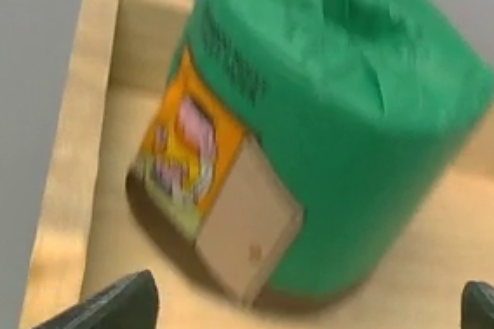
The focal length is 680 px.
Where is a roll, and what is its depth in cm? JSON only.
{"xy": [322, 96], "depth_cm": 20.6}
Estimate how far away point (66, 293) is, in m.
0.191
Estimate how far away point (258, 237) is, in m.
0.247
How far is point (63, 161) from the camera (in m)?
0.219
